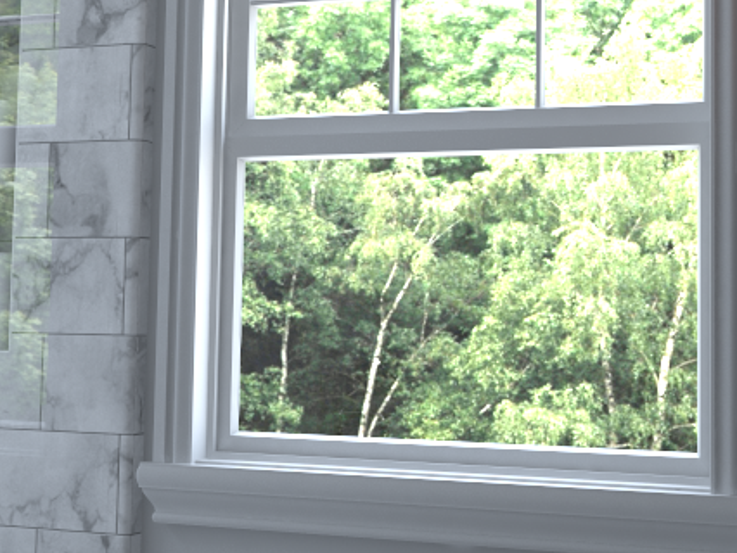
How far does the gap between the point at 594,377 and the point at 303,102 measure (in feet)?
13.2

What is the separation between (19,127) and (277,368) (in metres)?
9.43

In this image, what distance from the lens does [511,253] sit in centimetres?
1482

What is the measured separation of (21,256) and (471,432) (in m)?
9.57

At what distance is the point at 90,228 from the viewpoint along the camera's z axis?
5603mm

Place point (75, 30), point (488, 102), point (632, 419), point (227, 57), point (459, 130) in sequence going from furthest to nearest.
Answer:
1. point (488, 102)
2. point (632, 419)
3. point (75, 30)
4. point (227, 57)
5. point (459, 130)

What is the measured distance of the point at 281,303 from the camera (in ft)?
49.3

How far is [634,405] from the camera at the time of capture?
1431cm

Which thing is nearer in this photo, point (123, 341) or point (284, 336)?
point (123, 341)

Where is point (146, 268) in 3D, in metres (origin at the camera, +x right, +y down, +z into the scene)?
(-0.37, -0.01, 2.58)

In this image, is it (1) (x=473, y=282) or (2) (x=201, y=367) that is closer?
(2) (x=201, y=367)

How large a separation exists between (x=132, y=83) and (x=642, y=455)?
1.03 m

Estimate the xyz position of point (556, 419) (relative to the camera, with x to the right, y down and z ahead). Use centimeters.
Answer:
(177, 134, 1444)

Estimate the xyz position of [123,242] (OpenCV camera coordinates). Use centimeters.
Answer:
(-40, -6, 256)

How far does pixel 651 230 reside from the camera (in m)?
14.6

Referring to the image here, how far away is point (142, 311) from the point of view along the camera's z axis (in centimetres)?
257

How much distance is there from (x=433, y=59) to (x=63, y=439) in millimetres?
10744

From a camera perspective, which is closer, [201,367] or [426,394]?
[201,367]

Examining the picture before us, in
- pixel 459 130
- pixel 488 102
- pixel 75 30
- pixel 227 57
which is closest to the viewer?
pixel 459 130

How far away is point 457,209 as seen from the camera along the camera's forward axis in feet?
49.2

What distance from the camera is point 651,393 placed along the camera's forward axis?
1429 centimetres

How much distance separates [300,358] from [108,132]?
9.17 meters

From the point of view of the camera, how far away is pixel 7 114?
562 centimetres
